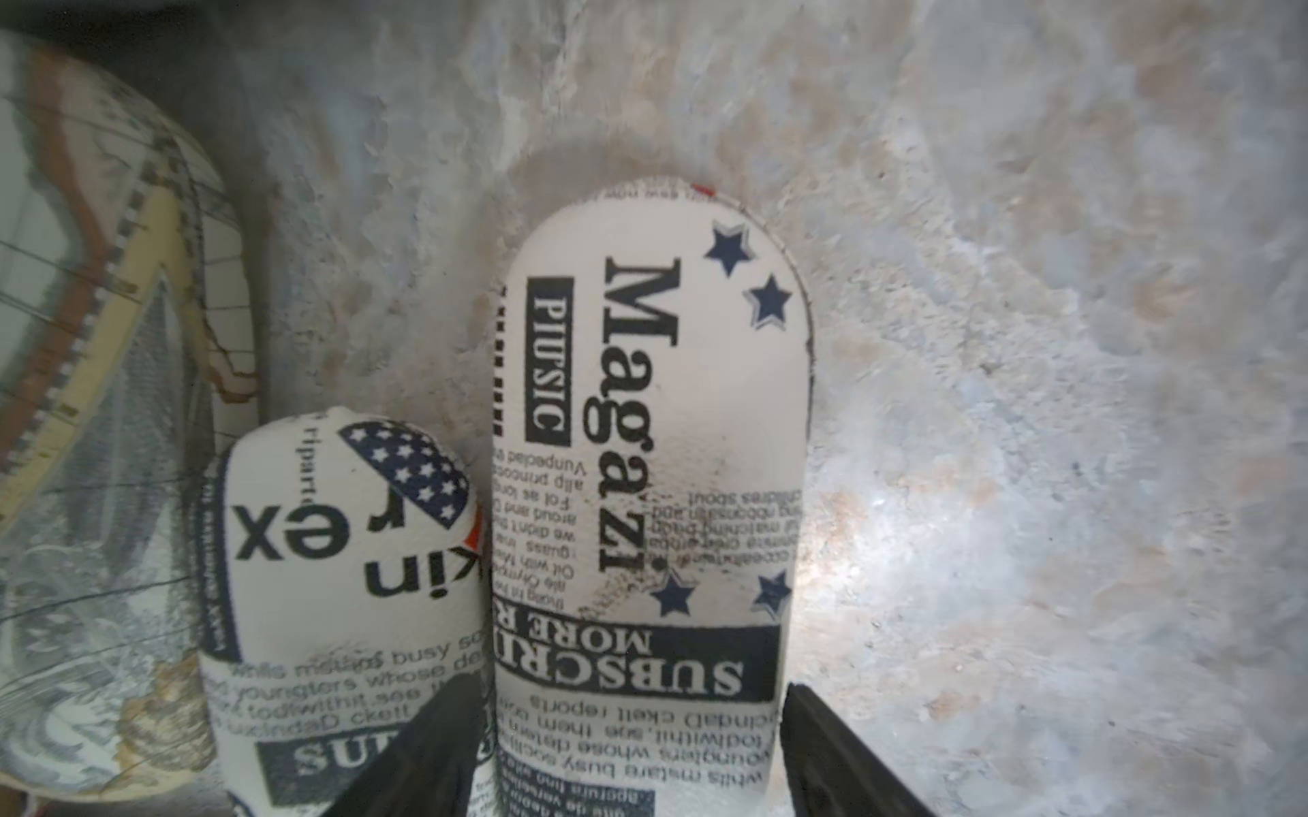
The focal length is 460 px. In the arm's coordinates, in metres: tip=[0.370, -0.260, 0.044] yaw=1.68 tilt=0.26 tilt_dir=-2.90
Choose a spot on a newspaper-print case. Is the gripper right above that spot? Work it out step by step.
Newspaper-print case: pixel (652, 438)
Where the gripper would land: (636, 686)
Error right in the picture ~ 0.003 m
Error up in the picture ~ 0.051 m
Picture right, in the arm's axes = (cos(yaw), sin(yaw)) = (cos(1.68), sin(1.68)) = (-0.109, 0.994)
Picture up, in the arm's axes = (-sin(yaw), cos(yaw)) = (-0.994, -0.109)
Move = error right * picture right + error up * picture up = 0.003 * (-0.109, 0.994) + 0.051 * (-0.994, -0.109) = (-0.051, -0.003) m
Target = tip + move = (0.370, -0.260) + (-0.051, -0.003) = (0.319, -0.263) m
Length of the move = sqrt((-0.051)**2 + (-0.003)**2) = 0.051 m
Lined up (within 0.02 m)? 0.051 >= 0.02, so no
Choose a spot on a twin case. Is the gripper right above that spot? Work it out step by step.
Twin case: pixel (339, 564)
Where the gripper would land: (636, 686)
Error right in the picture ~ -0.054 m
Error up in the picture ~ 0.029 m
Picture right, in the arm's axes = (cos(yaw), sin(yaw)) = (cos(1.68), sin(1.68)) = (-0.109, 0.994)
Picture up, in the arm's axes = (-sin(yaw), cos(yaw)) = (-0.994, -0.109)
Move = error right * picture right + error up * picture up = -0.054 * (-0.109, 0.994) + 0.029 * (-0.994, -0.109) = (-0.023, -0.057) m
Target = tip + move = (0.370, -0.260) + (-0.023, -0.057) = (0.347, -0.317) m
Length of the move = sqrt((-0.023)**2 + (-0.057)**2) = 0.061 m
Lined up (within 0.02 m)? 0.061 >= 0.02, so no
